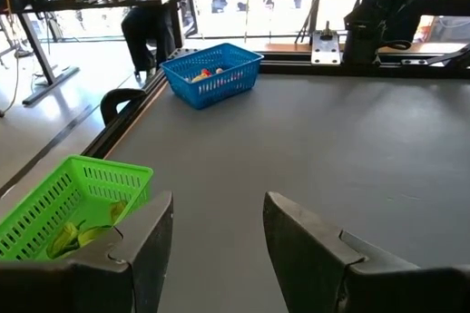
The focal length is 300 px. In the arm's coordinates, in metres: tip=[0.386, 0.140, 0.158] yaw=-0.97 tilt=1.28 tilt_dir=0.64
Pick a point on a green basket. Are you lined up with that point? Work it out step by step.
Green basket: at (89, 182)
Spot straight below the gripper: below the image
Offset right in the image ≈ -0.154 m
Offset up in the image ≈ 0.180 m
Image right, in the arm's axes = (cos(yaw), sin(yaw)) = (cos(-0.97), sin(-0.97)) = (0.565, -0.825)
Image up, in the arm's axes = (-sin(yaw), cos(yaw)) = (0.825, 0.565)
Move = offset right × image right + offset up × image up = -0.154 × (0.565, -0.825) + 0.180 × (0.825, 0.565) = (0.061, 0.229) m
Target = tip + move = (0.386, 0.140) + (0.061, 0.229) = (0.447, 0.369) m
Distance to move = √(0.061² + 0.229²) = 0.237 m
Lined up (within 0.02 m)? 0.237 ≥ 0.02, so no
